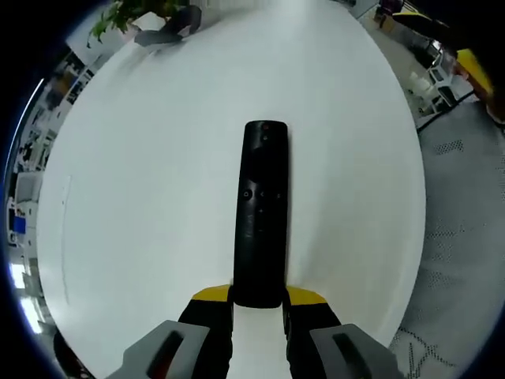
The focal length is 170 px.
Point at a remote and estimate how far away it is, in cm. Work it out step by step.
Location: (261, 213)
Endpoints: (237, 213), (288, 215)
Span in the image = sqrt((288 - 237)**2 + (215 - 213)**2) = 51 px
Real span ~ 3.5 cm
Distance from the camera = focal length * real span / span in the image = 170 * 3.5 / 51 = 11.7 cm
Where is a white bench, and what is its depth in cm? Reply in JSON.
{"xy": [142, 197], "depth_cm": 13.9}
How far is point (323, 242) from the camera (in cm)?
12.4
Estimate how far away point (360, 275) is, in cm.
11.6
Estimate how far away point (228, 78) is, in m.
0.160
